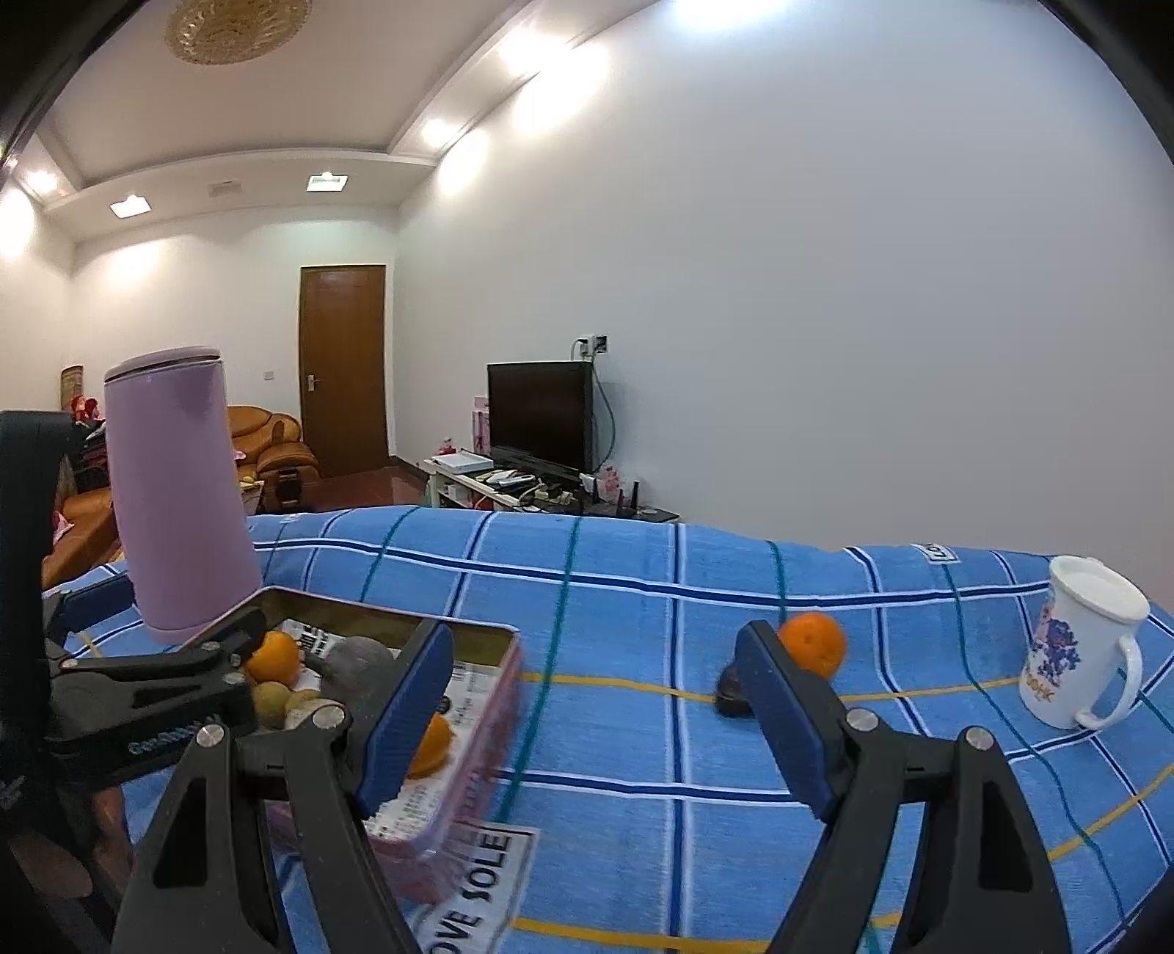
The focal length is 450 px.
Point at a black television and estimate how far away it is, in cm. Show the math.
Position in the image: (540, 402)
Opposite edges: (539, 361), (542, 471)
Size in pixels = sqrt((542 - 539)**2 + (471 - 361)**2) = 110 px
True size ~ 48.2 cm
Distance from the camera = focal length * true size / size in pixels = 450 * 48.2 / 110 = 197.2 cm
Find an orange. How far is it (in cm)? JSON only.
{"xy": [813, 637], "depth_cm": 24.7}
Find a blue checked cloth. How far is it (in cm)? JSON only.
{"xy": [670, 823], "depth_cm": 16.1}
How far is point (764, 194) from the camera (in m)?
1.10
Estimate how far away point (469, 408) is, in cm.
276.5
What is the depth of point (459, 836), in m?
0.14
